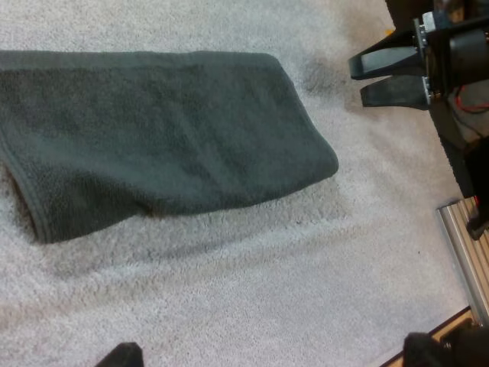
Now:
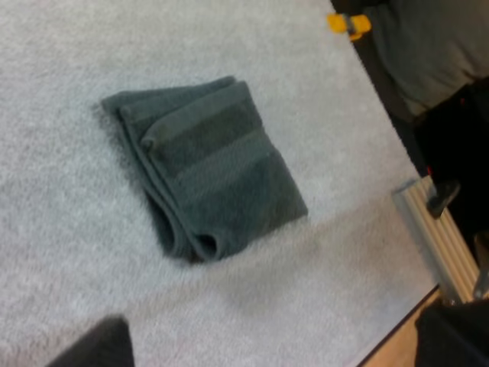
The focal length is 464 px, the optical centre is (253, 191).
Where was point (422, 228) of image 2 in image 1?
[460, 247]
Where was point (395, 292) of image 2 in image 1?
[424, 304]
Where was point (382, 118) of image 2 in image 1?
[432, 134]
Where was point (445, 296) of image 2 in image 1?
[474, 318]
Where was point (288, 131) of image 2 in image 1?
[336, 135]
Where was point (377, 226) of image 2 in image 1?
[414, 238]
